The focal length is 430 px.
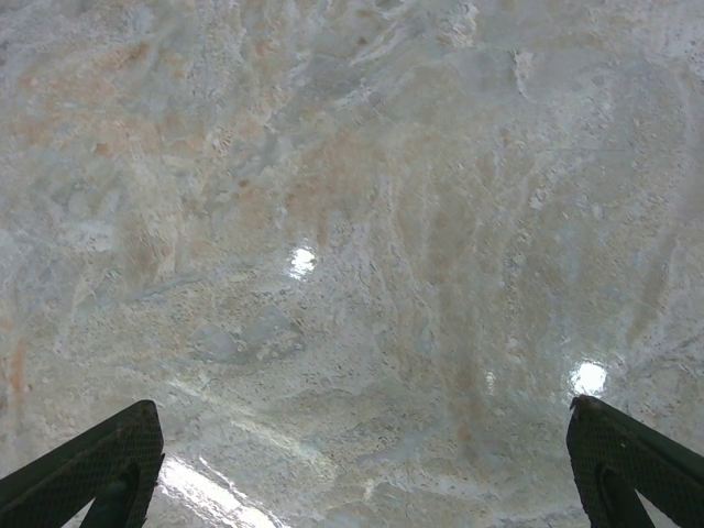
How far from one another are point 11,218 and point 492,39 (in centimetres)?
27.0

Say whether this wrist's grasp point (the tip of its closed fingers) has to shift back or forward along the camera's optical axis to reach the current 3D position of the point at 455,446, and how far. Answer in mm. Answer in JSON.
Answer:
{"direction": "forward", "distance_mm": 68}

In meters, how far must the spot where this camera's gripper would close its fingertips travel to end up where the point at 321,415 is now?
0.087

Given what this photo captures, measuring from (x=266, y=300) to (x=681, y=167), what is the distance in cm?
18.0

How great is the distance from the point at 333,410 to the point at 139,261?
12.2cm

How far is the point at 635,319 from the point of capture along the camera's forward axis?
0.161 meters

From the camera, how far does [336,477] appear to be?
0.169 metres

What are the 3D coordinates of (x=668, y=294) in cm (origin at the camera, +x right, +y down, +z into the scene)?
(11.7, 1.1, 16.0)

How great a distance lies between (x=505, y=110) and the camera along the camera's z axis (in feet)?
0.630

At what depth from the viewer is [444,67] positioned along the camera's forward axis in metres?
0.204

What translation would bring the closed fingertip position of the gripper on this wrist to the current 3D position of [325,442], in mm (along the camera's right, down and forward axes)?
(-15, 36, 78)

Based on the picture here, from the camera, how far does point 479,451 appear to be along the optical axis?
0.161 metres

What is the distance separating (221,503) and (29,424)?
0.349 feet

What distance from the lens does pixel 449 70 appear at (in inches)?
7.98

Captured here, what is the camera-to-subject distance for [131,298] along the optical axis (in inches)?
8.19

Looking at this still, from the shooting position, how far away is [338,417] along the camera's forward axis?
6.86 inches

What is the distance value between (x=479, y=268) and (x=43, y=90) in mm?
273

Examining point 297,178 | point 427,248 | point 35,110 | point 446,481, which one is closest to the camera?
point 446,481

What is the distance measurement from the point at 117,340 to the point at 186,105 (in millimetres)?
127

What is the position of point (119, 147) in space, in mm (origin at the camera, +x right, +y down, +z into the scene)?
(-129, -64, 233)

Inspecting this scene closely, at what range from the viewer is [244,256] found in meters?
0.201

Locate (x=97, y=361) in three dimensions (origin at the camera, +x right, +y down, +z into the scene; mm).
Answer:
(-123, 46, 204)

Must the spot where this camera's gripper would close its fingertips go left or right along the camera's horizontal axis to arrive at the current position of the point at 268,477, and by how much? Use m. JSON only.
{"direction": "left", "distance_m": 0.037}

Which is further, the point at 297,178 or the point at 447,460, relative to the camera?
the point at 297,178

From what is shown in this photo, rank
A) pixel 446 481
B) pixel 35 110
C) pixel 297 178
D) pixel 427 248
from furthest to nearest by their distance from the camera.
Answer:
pixel 35 110 > pixel 297 178 > pixel 427 248 > pixel 446 481

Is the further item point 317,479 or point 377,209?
point 377,209
